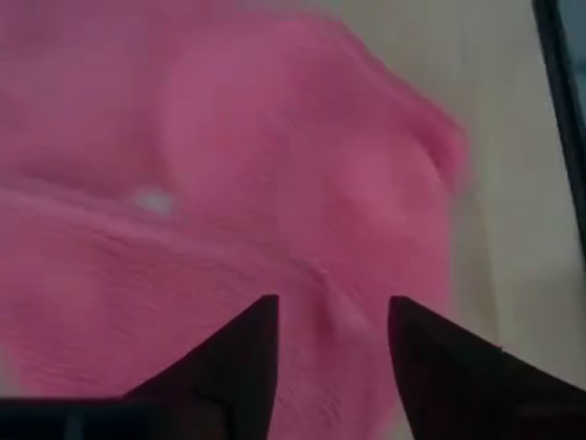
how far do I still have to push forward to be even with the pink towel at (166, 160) 0.064 m
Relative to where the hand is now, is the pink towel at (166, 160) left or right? left
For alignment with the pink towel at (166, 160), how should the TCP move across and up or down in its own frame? left: 0.060 m, up: 0.031 m
